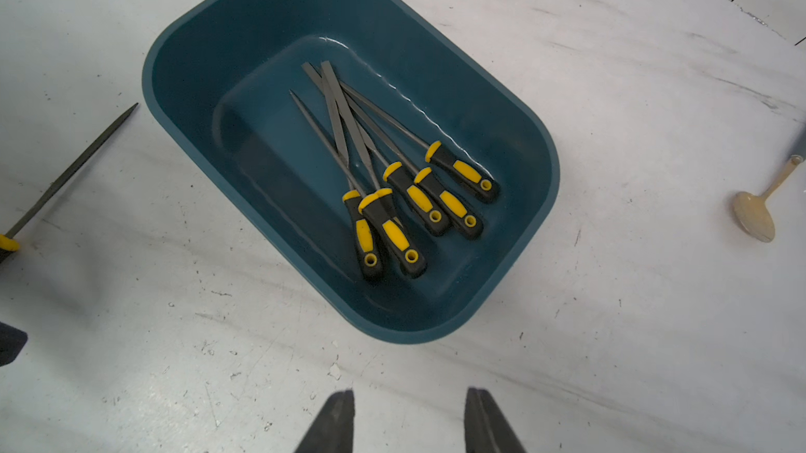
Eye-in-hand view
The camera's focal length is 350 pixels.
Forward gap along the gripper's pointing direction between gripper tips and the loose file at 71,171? 0.169m.
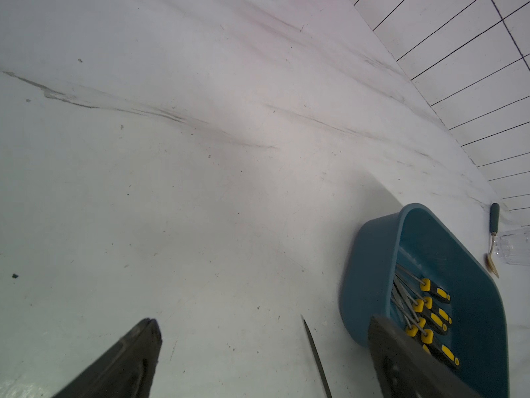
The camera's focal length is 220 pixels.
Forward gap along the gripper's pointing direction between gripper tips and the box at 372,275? 0.106m.
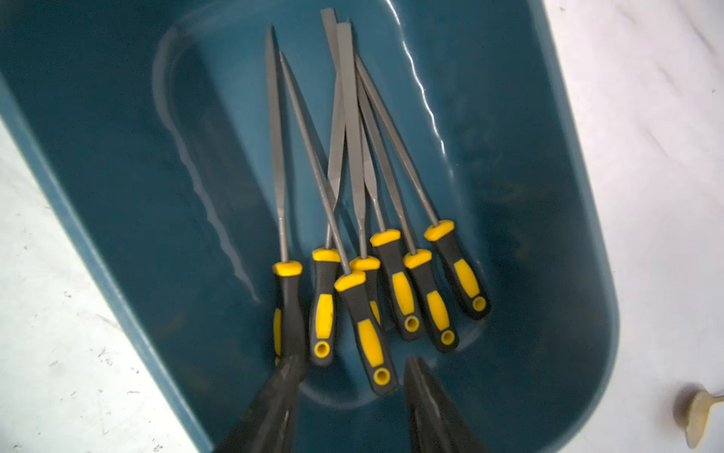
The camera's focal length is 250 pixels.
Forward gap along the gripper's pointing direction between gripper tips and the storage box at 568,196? 0.034m.
